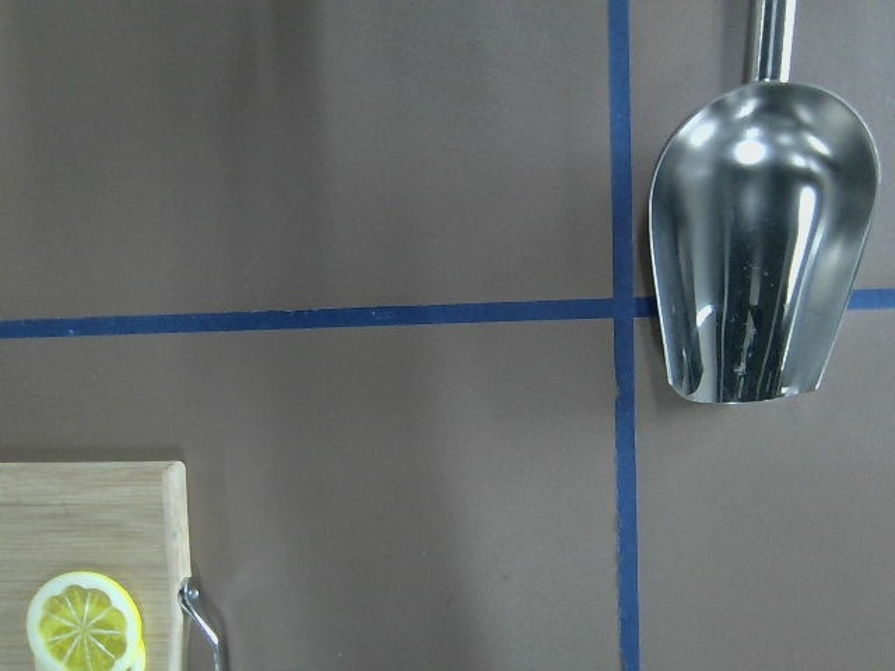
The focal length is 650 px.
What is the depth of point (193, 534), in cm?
34.5
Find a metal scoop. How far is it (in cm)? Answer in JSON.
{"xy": [755, 236], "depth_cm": 28.8}
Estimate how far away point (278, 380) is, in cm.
33.8
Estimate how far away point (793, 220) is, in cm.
28.4
